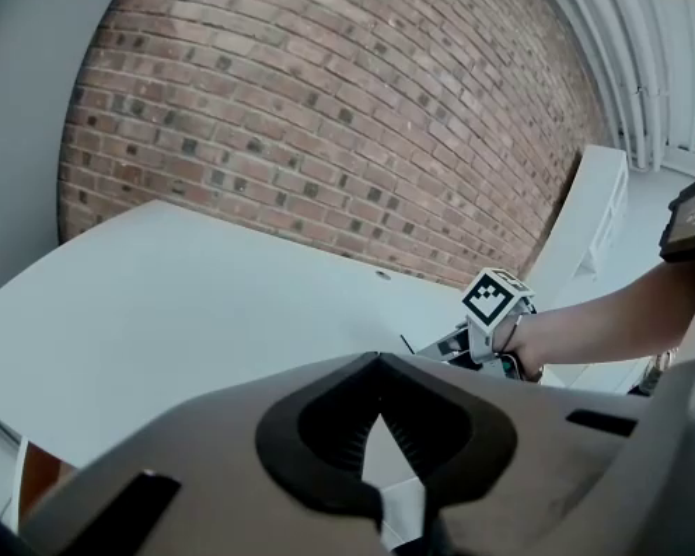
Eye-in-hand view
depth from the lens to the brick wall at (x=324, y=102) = 47 centimeters
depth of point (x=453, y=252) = 86 centimeters
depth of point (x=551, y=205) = 90 centimeters
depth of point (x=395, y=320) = 50 centimeters
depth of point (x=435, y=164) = 63 centimeters
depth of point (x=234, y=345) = 28 centimeters
